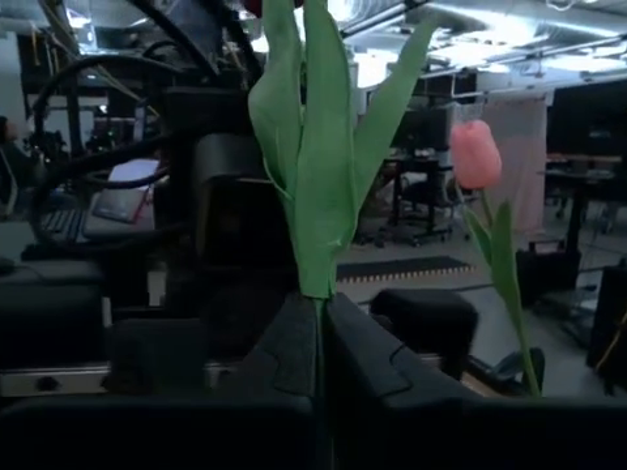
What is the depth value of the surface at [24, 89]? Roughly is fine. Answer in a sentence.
The camera is 4.4 meters from the surface at [24, 89].

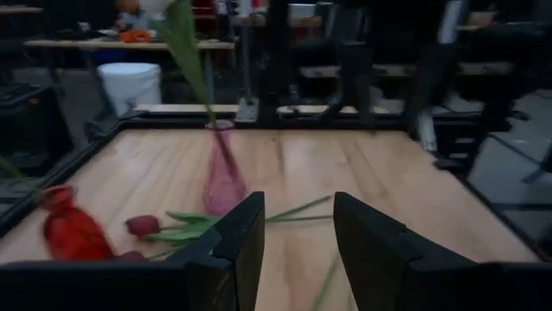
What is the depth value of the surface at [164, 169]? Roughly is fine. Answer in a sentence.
The camera is 0.5 meters from the surface at [164, 169].

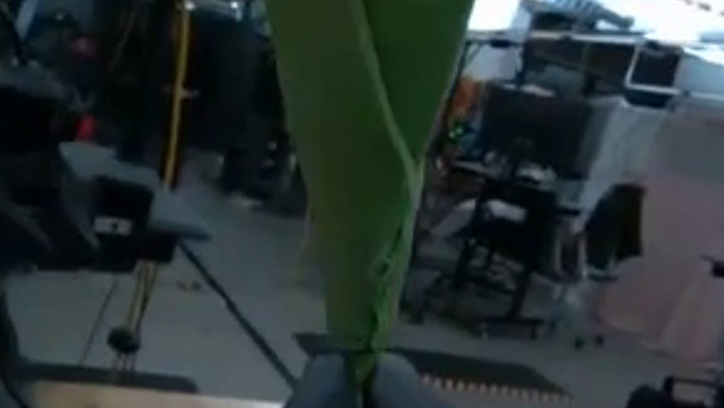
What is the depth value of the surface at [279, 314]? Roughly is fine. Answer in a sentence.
The camera is 4.0 meters from the surface at [279, 314].

